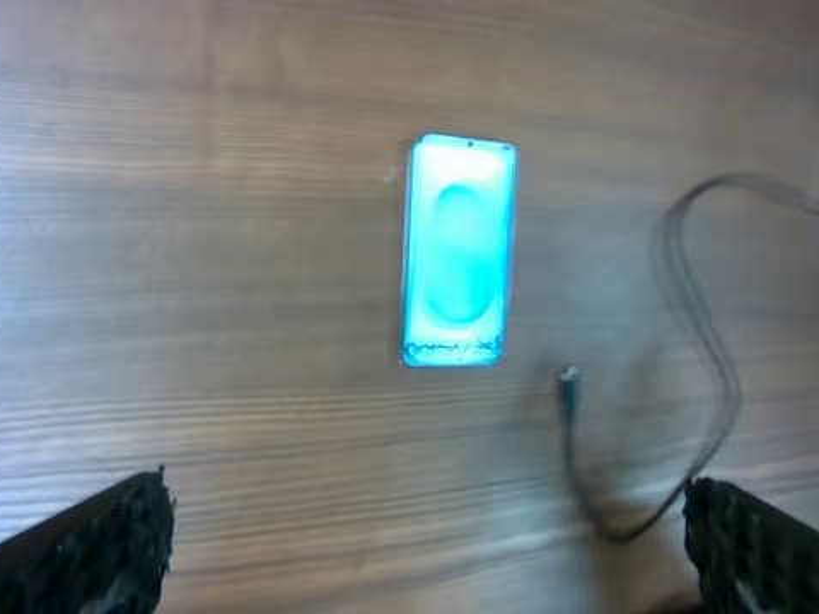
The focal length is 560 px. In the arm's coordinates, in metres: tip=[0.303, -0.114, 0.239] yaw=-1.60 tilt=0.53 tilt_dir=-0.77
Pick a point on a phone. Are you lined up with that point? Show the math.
Phone: pixel (463, 169)
Where the gripper would land: (282, 334)
Gap right in the image ≈ 0.113 m
Gap up in the image ≈ 0.104 m
Image right, in the arm's axes = (cos(yaw), sin(yaw)) = (cos(-1.60), sin(-1.60)) = (-0.029, -1.000)
Image up, in the arm's axes = (-sin(yaw), cos(yaw)) = (1.000, -0.029)
Move = gap right · image right + gap up · image up = 0.113 · (-0.029, -1.000) + 0.104 · (1.000, -0.029) = (0.101, -0.116) m
New position = tip + move = (0.303, -0.114) + (0.101, -0.116) = (0.404, -0.230) m
Length of the move = √(0.101² + (-0.116)²) = 0.154 m
Lined up (within 0.02 m)? 0.154 ≥ 0.02, so no
